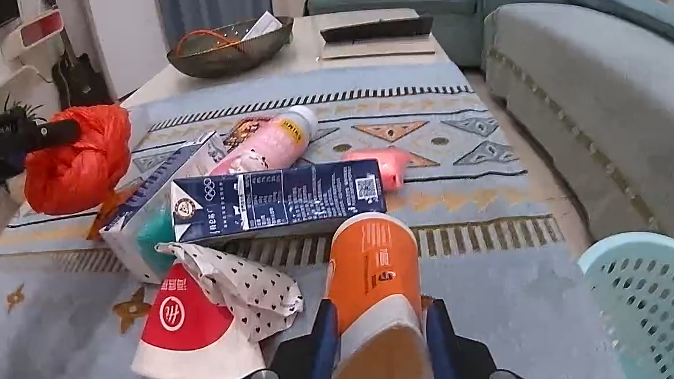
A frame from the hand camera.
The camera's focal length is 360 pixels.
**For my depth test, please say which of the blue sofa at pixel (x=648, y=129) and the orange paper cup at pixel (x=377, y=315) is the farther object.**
the blue sofa

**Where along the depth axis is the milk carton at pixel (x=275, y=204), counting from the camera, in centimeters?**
approx. 20.5 cm

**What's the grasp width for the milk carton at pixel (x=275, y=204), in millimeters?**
approx. 40 mm

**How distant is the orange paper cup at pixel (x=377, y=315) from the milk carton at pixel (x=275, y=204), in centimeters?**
approx. 11.5 cm

